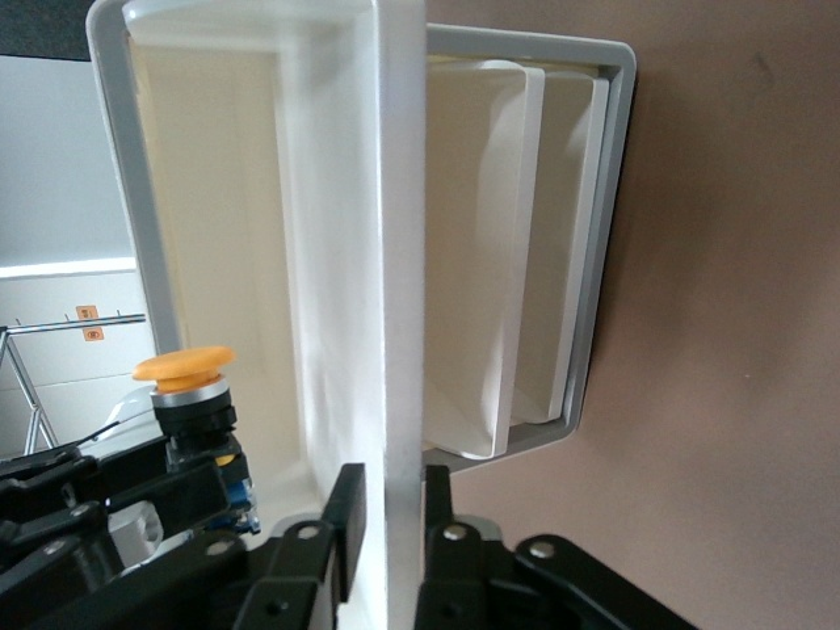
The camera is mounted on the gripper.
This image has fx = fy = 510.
will need to grip the yellow button located at (181, 370), how wide is it
Give it in cm. Answer in a sentence.
Answer:
The physical width of the yellow button located at (181, 370) comes out to 1.8 centimeters.
Quick one: depth of the yellow button located at (181, 370)? Give it in cm. Answer in a sentence.
Answer:
The camera sees the yellow button located at (181, 370) at a depth of 21.1 centimeters.
